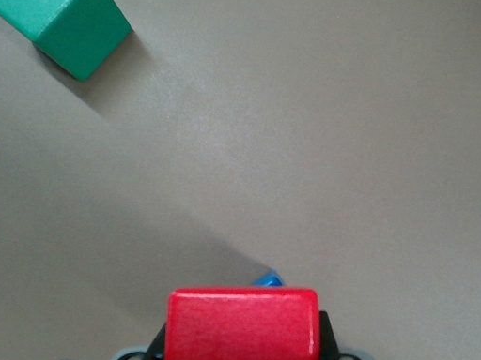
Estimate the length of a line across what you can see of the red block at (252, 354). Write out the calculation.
Physical size ≈ 5.1 cm
Endpoints: (163, 354), (318, 354)
Apparent size = 318 - 163 = 155 px
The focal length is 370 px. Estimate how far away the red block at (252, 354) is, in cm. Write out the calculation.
Distance from the camera = focal length × physical size / apparent size = 370 × 5.1 / 155 = 12.2 cm
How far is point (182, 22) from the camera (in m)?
0.242
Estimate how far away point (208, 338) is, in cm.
12.1
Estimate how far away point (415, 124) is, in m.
0.233
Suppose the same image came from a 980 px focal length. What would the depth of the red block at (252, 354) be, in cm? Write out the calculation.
Distance from the camera = focal length × physical size / apparent size = 980 × 5.1 / 155 = 32.2 cm
